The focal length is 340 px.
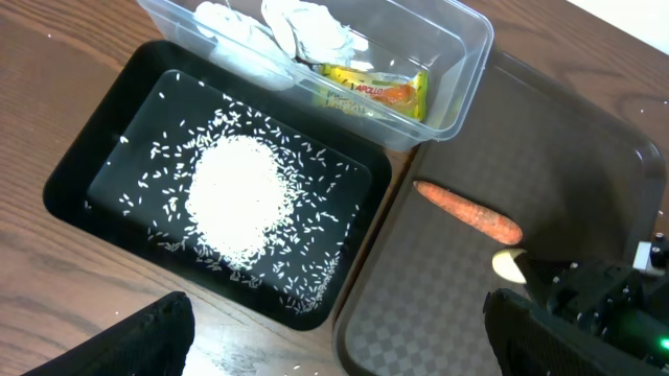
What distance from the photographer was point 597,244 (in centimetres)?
40.7

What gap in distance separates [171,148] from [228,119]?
0.209 ft

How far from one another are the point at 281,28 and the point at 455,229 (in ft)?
0.929

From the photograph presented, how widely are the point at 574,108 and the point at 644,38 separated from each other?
0.529ft

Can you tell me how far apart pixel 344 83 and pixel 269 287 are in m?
0.226

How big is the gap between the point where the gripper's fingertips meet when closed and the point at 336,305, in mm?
268

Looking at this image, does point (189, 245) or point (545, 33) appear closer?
point (189, 245)

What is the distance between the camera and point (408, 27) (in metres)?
0.354

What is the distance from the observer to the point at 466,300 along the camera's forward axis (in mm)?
371

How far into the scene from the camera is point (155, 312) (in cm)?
7.8

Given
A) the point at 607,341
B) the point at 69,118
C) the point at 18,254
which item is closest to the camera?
the point at 607,341

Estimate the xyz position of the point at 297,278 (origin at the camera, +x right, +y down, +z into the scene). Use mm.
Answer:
(-40, 91, 345)

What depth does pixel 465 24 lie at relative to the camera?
1.061 feet

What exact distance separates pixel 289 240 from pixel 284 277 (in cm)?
3.7

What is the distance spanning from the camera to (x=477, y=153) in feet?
1.315

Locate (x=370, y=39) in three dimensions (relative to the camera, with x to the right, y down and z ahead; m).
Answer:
(0.038, -0.169, 0.384)

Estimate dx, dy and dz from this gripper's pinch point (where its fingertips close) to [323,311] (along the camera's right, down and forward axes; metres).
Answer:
(-0.012, 0.089, 0.242)

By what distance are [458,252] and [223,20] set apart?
1.130 ft

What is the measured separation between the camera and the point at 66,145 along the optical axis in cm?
33.0

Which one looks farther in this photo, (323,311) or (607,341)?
(323,311)

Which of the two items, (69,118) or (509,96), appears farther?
(509,96)

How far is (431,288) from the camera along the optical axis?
1.202ft

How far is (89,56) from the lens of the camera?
1.138 feet

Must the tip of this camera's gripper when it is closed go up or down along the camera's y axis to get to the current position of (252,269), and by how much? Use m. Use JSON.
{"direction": "down", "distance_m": 0.048}

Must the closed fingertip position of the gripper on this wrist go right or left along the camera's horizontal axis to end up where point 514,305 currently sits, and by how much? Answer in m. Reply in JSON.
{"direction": "right", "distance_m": 0.045}

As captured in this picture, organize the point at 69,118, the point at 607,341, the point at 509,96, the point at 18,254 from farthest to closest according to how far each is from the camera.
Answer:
the point at 509,96 → the point at 69,118 → the point at 18,254 → the point at 607,341

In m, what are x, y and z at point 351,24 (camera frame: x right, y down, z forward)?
(0.016, -0.183, 0.376)
